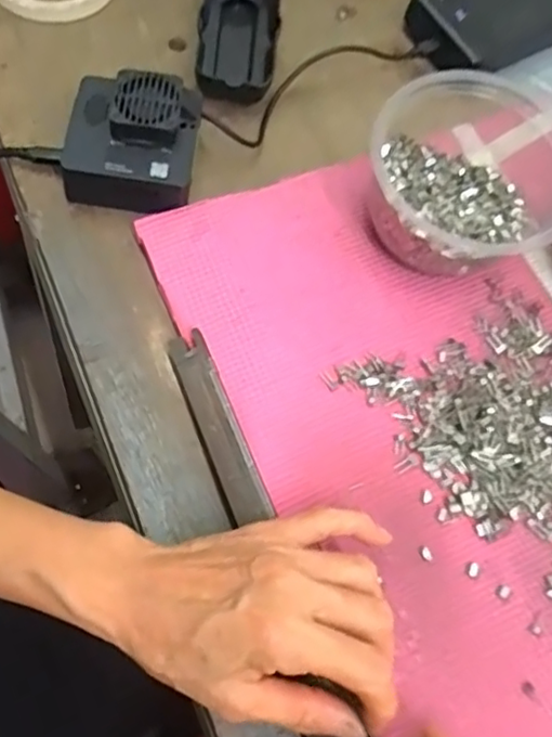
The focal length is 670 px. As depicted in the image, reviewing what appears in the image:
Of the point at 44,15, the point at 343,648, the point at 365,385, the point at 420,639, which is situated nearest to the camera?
the point at 343,648

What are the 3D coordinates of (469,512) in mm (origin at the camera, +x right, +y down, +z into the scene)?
(99, 78, 373)

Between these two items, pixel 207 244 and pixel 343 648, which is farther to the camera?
pixel 207 244

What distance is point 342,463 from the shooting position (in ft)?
1.224

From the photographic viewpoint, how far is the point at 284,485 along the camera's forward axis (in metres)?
0.360

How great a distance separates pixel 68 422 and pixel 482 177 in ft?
2.490

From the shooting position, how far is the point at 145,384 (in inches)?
14.78

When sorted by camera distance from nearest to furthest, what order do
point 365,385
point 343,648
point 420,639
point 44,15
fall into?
point 343,648 → point 420,639 → point 365,385 → point 44,15

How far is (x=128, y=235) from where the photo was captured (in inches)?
16.02

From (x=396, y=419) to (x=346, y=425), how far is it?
0.028 meters

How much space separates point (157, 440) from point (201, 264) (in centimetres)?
10.8

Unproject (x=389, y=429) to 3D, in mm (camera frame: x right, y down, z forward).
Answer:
(59, 35, 384)

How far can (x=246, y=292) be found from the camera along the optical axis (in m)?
0.399

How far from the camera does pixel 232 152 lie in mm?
454

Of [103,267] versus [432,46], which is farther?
[432,46]

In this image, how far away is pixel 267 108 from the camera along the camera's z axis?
46.6 cm

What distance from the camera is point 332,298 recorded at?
40.7cm

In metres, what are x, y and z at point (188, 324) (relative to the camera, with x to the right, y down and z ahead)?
(-0.052, -0.024, 0.382)

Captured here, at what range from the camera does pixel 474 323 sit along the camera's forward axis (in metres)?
0.421

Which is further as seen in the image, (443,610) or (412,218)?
(412,218)

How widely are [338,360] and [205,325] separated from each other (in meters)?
0.079

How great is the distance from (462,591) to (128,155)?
1.008ft

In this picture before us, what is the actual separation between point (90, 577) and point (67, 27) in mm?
371
